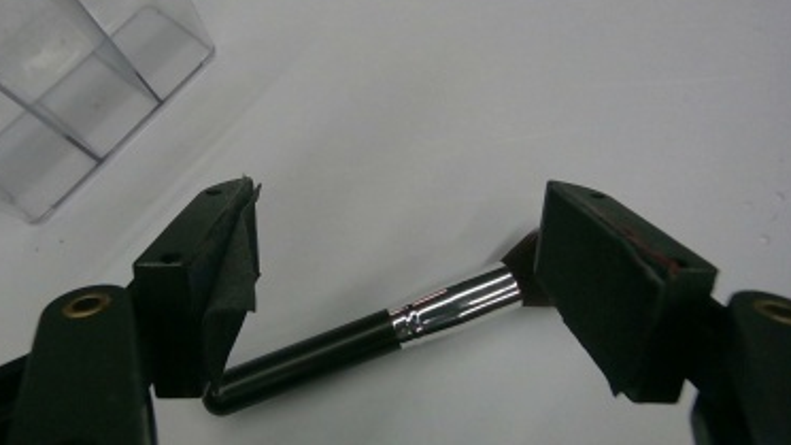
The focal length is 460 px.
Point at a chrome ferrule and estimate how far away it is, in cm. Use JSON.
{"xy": [479, 297], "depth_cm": 18.0}
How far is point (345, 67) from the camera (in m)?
0.241
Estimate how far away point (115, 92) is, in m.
0.208
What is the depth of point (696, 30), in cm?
23.7
